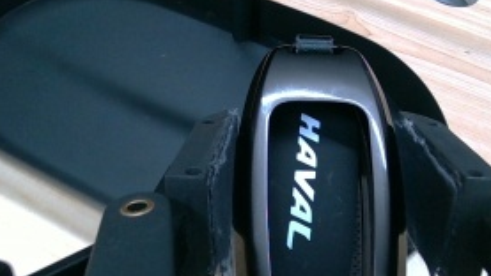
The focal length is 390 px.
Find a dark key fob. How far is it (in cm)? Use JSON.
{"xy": [318, 195], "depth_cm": 8.7}
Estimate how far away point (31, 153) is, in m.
0.207
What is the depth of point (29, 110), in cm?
22.0
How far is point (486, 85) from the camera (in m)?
0.266
